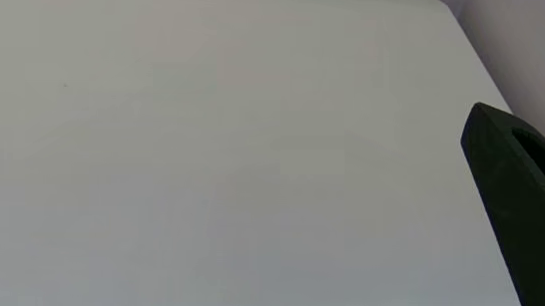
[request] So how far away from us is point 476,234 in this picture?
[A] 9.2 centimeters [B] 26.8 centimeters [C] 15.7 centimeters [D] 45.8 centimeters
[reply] D
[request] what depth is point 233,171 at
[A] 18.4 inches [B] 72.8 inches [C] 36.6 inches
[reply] A
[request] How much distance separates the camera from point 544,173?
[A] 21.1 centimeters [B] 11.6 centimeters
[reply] B
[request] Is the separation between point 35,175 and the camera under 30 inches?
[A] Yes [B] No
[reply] A
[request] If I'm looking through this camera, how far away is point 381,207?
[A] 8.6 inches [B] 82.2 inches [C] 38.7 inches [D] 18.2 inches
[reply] D
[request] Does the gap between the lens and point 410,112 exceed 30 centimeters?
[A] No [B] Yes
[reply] B
